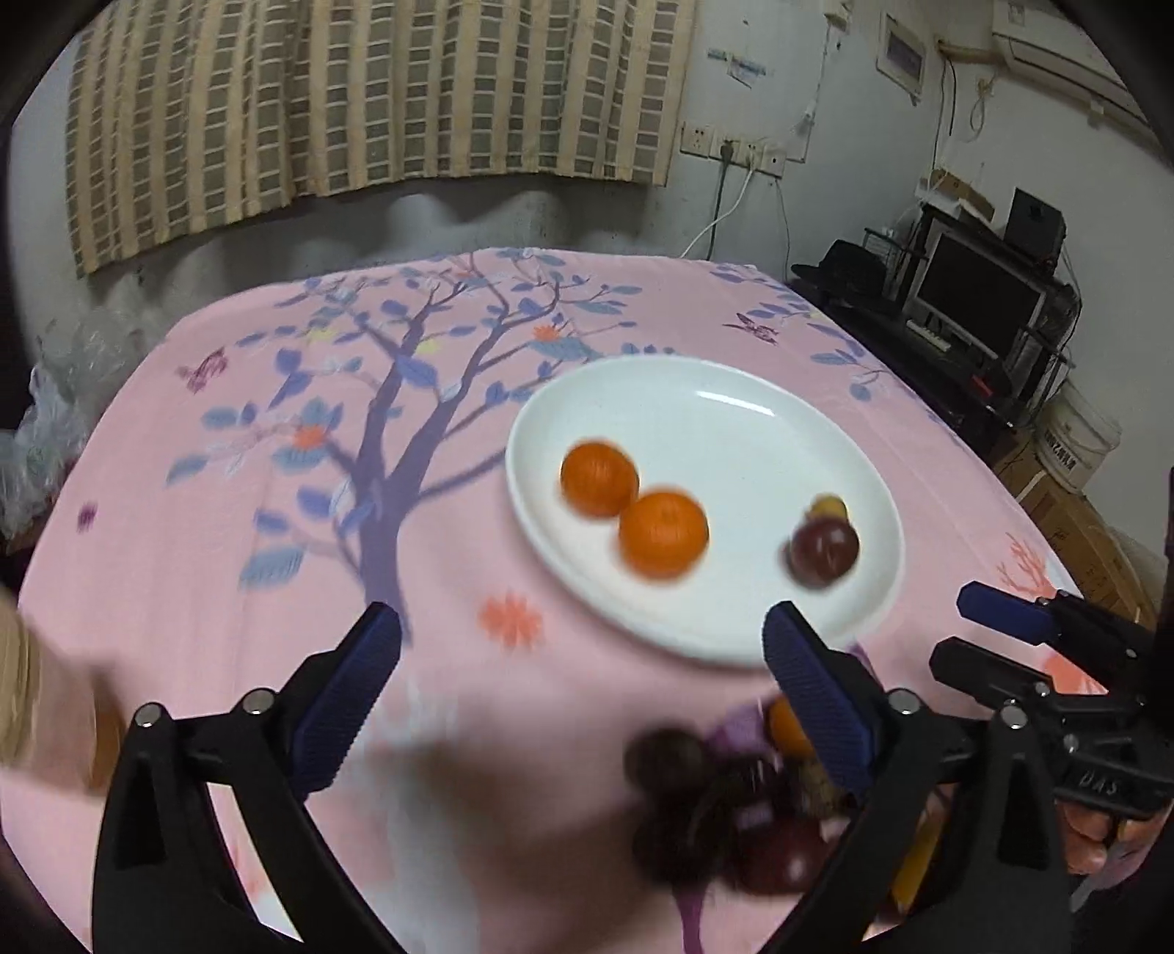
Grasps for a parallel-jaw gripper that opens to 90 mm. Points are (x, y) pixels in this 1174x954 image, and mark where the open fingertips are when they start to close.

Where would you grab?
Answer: [[597, 528], [715, 575]]

